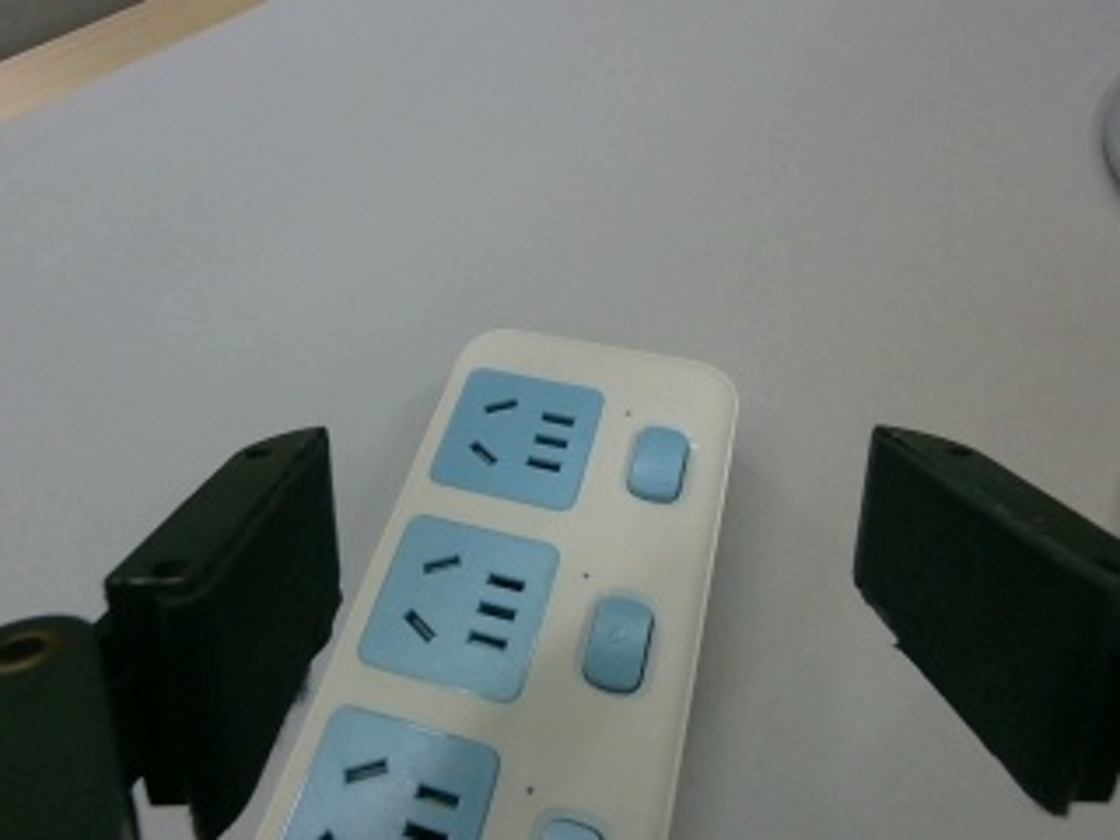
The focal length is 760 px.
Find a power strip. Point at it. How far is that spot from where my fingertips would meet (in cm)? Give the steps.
Where the fingertips would meet: at (604, 470), depth ≈ 11.4 cm
Power strip: at (495, 726), depth ≈ 14.2 cm
Ahead = object depth - fingertip depth = 14.2 - 11.4 = 2.8 cm
Right of the fingertips ≈ -1.8 cm
Down from the fingertips ≈ 5.0 cm
Distance = sqrt(ahead^2 + right^2 + down^2) = sqrt(2.8^2 + (-1.8)^2 + 5.0^2) = 6.0 cm
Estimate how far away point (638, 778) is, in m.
0.136
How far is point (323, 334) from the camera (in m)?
0.240
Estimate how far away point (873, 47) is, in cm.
31.5
